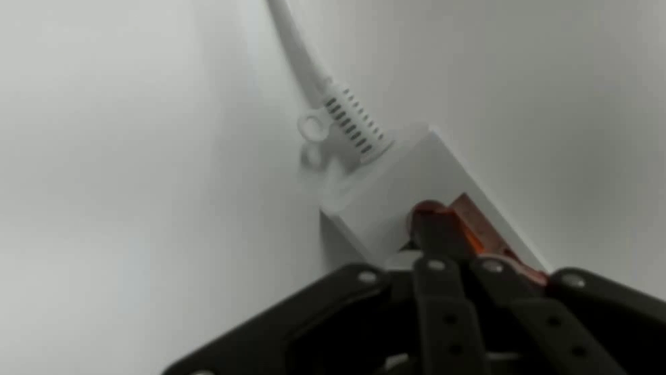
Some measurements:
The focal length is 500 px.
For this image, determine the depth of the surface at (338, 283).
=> Roughly 11.7 cm from the viewpoint.
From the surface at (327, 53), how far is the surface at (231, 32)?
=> Looks like 3.7 cm.
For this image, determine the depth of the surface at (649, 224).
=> It's about 21.4 cm away.
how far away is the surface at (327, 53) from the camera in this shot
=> 19.5 cm, roughly.
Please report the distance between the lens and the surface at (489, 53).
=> About 20.2 cm.
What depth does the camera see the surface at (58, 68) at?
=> Around 18.6 cm.
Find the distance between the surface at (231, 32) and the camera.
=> I'd estimate 19.1 cm.
